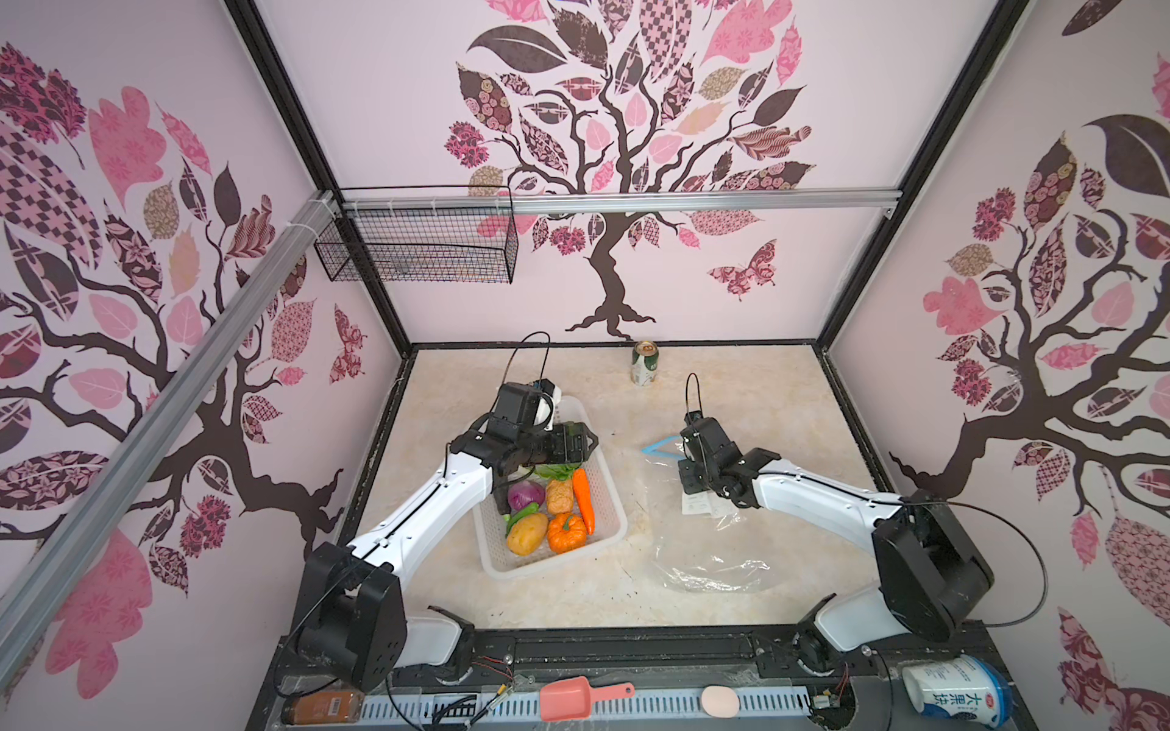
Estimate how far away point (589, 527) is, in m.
0.888
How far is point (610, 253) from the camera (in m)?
1.076
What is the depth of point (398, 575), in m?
0.441
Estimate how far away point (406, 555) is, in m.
0.451
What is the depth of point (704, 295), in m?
1.173
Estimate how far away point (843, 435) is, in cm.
105.2
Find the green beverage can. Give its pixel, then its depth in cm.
(644, 362), 106.7 cm
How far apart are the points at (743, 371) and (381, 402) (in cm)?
97.1
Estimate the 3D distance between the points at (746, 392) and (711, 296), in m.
0.272
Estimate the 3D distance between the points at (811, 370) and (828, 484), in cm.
71.5
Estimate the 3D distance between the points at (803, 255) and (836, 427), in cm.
43.2
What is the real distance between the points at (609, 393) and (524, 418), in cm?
49.4
